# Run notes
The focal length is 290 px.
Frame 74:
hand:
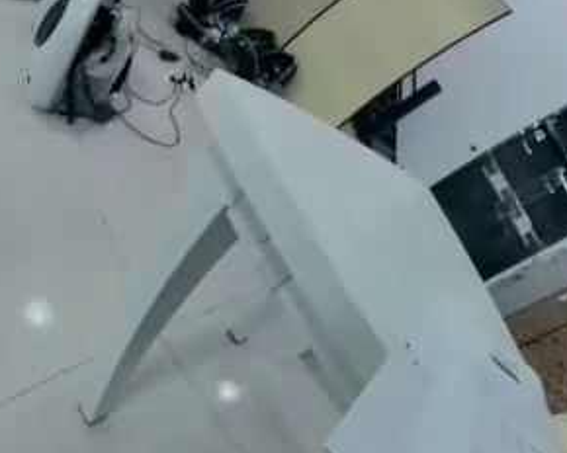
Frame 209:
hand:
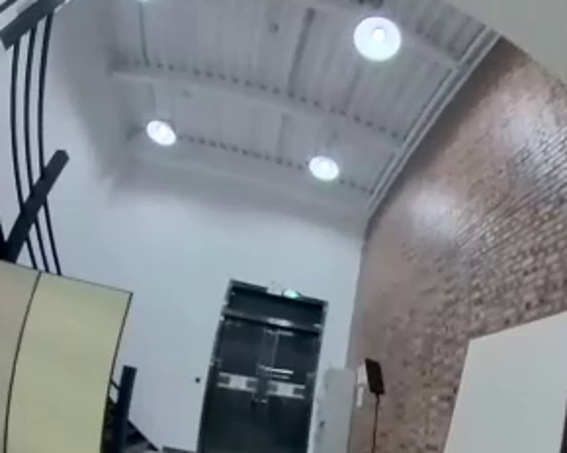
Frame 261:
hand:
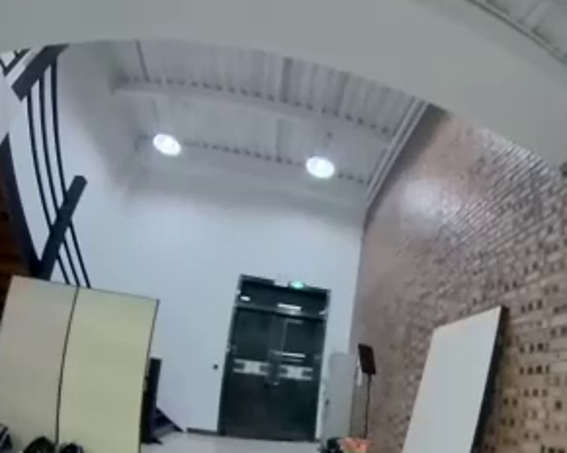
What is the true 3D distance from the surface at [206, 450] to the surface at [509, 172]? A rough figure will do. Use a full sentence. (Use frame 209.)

The distance from the surface at [206, 450] to the surface at [509, 172] is 5.9 metres.

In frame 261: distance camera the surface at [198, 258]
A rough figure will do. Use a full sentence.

The image puts the surface at [198, 258] at a depth of 6.7 metres.

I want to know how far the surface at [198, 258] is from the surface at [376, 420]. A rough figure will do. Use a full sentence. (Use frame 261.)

From the surface at [198, 258] to the surface at [376, 420] it is 4.9 metres.

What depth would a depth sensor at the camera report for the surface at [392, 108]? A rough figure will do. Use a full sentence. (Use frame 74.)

The image puts the surface at [392, 108] at a depth of 4.0 metres.

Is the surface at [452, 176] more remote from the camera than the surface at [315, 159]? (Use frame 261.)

No

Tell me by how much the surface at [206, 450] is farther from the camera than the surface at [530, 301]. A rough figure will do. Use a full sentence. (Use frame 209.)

The depth gap between the surface at [530, 301] and the farther surface at [206, 450] is 3.2 metres.

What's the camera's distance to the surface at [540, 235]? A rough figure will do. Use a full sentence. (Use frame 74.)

Along the camera's viewing axis, the surface at [540, 235] is 3.7 metres out.

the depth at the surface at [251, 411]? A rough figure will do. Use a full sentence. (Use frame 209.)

From where the picture was taken, the surface at [251, 411] is about 4.8 metres away.

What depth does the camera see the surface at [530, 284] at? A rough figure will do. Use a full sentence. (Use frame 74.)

Along the camera's viewing axis, the surface at [530, 284] is 3.1 metres out.

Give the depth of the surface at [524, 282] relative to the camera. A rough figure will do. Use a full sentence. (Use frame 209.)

The estimated depth of the surface at [524, 282] from the camera is 1.4 metres.

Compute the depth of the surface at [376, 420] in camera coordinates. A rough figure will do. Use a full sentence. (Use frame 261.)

By my estimate, the surface at [376, 420] is 3.1 metres from the camera.

